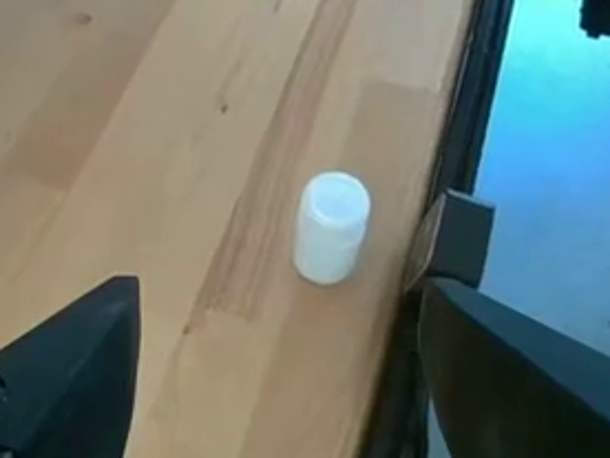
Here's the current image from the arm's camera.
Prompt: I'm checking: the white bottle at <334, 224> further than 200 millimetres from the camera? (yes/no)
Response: yes

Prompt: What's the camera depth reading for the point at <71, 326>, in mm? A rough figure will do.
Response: 84 millimetres

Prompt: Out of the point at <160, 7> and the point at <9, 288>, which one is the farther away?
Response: the point at <160, 7>

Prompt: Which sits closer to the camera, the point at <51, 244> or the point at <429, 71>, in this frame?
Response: the point at <51, 244>

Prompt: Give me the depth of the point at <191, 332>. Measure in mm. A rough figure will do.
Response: 364 millimetres

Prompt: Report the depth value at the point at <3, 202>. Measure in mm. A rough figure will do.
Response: 389 millimetres

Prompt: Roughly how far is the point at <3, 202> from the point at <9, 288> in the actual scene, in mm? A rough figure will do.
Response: 55 millimetres

